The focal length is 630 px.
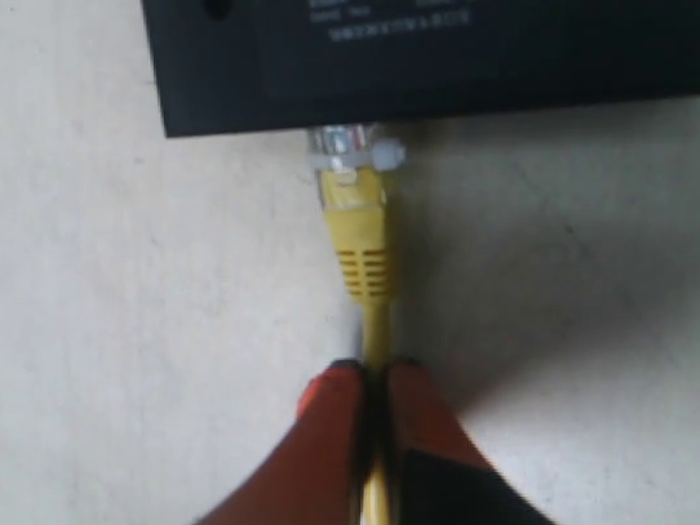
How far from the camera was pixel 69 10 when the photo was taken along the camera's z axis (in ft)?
0.42

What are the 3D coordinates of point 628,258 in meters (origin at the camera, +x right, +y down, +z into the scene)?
(0.046, -0.001, 0.103)

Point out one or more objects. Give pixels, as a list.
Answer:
- yellow ethernet cable (363,247)
- clear plug (348,150)

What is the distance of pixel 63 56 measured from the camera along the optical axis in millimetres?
131

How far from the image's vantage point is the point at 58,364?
0.15 meters

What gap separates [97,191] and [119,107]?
0.02 meters

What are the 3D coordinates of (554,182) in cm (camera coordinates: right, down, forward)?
(3.4, -1.3, 10.4)

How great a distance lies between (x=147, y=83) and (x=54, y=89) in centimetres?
2.3

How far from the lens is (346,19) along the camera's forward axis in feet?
0.28

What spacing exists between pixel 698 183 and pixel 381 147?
5.0cm

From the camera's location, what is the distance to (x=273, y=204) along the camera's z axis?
122 mm

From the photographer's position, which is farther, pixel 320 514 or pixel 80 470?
pixel 80 470

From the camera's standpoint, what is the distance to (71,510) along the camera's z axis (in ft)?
0.52

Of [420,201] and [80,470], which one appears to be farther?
[80,470]

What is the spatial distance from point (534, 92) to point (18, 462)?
0.15 m

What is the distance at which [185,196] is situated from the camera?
12.8 centimetres

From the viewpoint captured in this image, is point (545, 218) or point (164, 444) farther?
point (164, 444)

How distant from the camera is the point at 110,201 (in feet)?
0.44
